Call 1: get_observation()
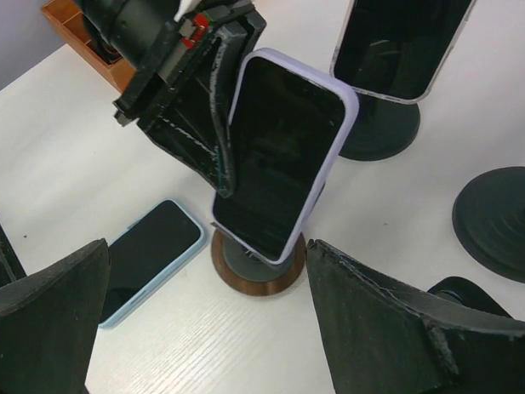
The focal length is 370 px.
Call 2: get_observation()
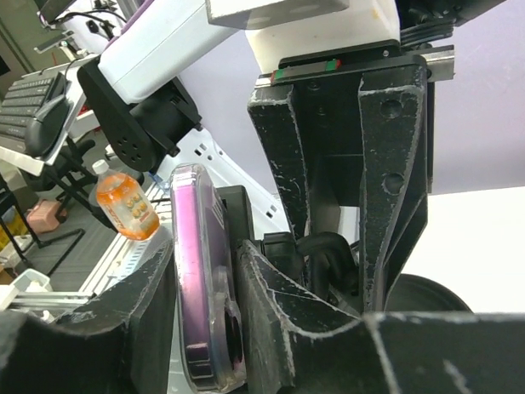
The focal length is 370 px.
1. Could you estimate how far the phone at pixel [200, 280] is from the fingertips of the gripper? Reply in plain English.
The Euclidean distance from the gripper fingertips to the phone at pixel [200, 280] is 32 mm.
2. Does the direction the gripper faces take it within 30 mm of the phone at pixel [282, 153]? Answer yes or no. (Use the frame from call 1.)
No
